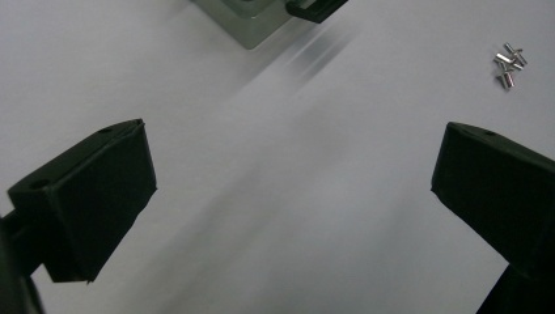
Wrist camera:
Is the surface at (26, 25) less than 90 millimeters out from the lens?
No.
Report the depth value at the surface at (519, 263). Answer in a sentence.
That's 65 millimeters.
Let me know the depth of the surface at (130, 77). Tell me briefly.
Close to 164 millimeters.
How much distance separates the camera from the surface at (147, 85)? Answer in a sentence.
It's roughly 164 millimeters from the lens.
